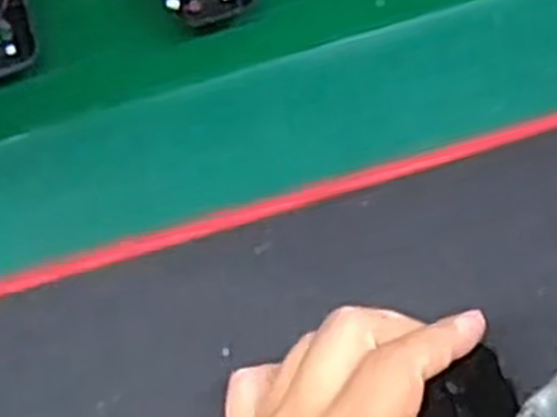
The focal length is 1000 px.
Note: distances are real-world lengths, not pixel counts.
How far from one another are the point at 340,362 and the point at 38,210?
0.16 m

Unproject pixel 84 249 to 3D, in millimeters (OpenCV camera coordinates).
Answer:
(-84, 18, 439)

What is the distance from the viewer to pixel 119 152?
1.491 feet

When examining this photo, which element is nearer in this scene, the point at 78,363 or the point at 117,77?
the point at 78,363

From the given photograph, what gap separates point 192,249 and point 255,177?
4.8 centimetres

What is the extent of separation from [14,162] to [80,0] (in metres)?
0.09

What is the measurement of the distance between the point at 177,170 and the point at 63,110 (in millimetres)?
62

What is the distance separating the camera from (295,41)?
1.583 feet

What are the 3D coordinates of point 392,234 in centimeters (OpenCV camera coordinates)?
(5.1, 1.2, 44.5)

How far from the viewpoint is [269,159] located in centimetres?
46.1

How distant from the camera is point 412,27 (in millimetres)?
481

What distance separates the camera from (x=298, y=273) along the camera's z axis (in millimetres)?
437

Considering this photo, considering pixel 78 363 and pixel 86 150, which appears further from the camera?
pixel 86 150

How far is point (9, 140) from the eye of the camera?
456 millimetres

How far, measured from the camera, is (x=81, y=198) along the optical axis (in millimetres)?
446

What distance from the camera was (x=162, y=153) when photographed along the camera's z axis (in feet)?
1.49

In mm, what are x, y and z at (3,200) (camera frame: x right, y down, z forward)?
(-122, -4, 445)

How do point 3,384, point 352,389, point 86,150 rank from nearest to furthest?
1. point 352,389
2. point 3,384
3. point 86,150

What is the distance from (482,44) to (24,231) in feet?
0.75

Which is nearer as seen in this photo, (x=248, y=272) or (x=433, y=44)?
(x=248, y=272)

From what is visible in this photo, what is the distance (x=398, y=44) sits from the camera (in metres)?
0.48

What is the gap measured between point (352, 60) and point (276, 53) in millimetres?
36

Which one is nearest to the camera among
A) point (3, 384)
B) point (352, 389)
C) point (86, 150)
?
point (352, 389)
